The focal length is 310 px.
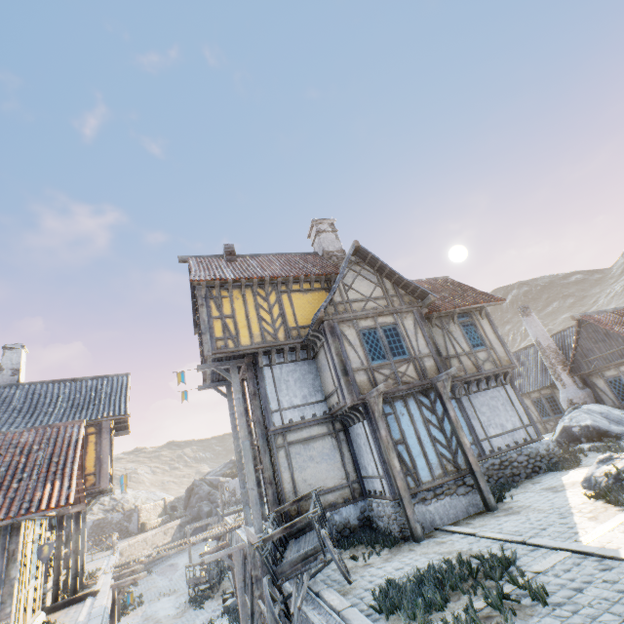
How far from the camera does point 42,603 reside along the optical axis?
12.2 metres

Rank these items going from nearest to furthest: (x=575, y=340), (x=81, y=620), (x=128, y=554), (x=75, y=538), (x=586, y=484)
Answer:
(x=586, y=484)
(x=81, y=620)
(x=75, y=538)
(x=575, y=340)
(x=128, y=554)

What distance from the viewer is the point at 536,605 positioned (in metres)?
4.55

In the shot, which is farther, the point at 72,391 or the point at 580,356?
the point at 580,356

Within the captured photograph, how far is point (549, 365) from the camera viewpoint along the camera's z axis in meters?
19.2

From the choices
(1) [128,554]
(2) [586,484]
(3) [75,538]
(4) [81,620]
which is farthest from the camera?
(1) [128,554]

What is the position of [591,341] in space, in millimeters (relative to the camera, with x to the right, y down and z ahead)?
(15598, 1661, 17422)

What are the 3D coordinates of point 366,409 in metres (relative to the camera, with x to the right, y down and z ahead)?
(1.79, 3.22, 10.34)

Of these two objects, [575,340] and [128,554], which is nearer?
[575,340]

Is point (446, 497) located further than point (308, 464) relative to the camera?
No

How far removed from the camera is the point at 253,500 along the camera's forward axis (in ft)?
33.6

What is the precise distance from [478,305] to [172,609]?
2539 centimetres

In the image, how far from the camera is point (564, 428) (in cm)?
1513

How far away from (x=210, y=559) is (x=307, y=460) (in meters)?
7.33

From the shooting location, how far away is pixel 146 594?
2444 cm

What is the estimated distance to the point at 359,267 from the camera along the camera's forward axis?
42.5 ft

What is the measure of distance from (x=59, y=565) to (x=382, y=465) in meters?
14.3

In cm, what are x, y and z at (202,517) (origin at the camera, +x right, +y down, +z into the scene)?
(-1536, 2874, 4369)

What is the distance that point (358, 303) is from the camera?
1210 centimetres

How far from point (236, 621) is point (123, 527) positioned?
32.3 meters

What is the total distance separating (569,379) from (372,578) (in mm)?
17895

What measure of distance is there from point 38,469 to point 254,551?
7.96m

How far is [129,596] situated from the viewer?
609 inches
